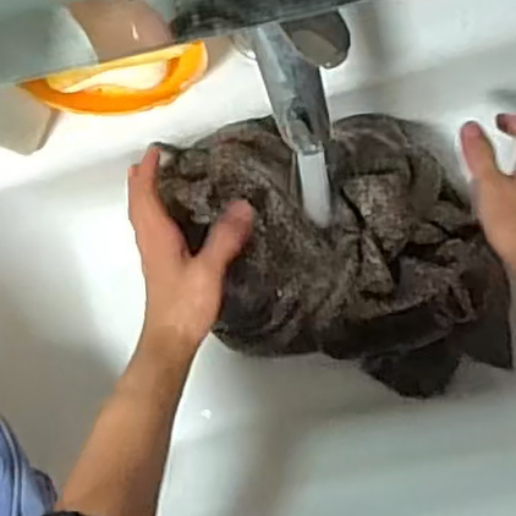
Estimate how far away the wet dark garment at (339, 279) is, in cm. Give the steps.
Endpoints: (159, 145), (511, 367)
True size ≈ 31.7 cm
Size in pixels = √((511 - 159)² + (367 - 145)²) = 416 px
Focal length ≈ 830 px
Distance = focal length × true size / size in pixels = 830 × 31.7 / 416 = 63.2 cm
